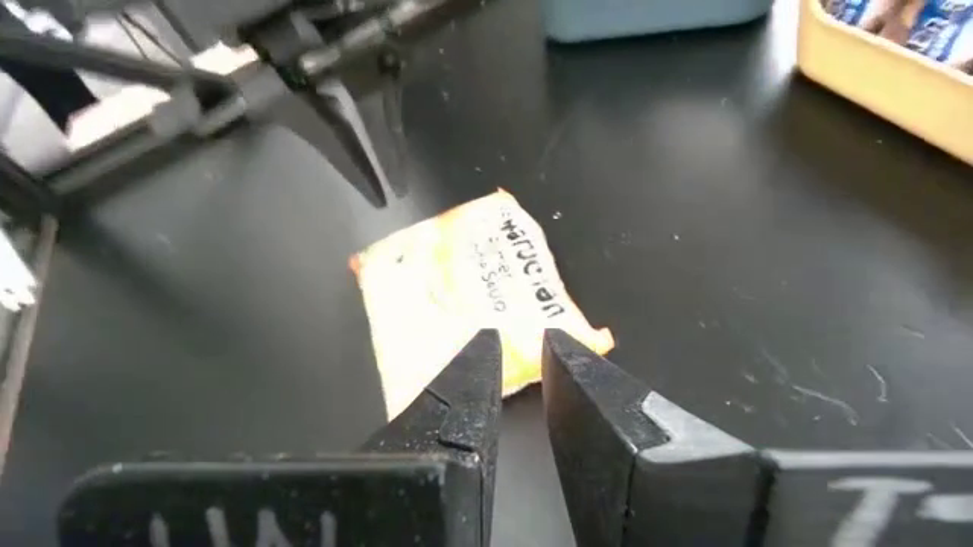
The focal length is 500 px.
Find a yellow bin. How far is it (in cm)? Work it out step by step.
Position in the image: (917, 91)
Edge pixels: (872, 110), (904, 48)
Apparent span = √((904 - 872)² + (110 - 48)²) = 70 px
Real span ≈ 3.9 cm
Depth = focal length × real span / apparent span = 500 × 3.9 / 70 = 27.9 cm
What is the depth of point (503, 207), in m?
0.29
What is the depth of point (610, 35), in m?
0.40
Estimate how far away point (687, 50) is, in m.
0.37
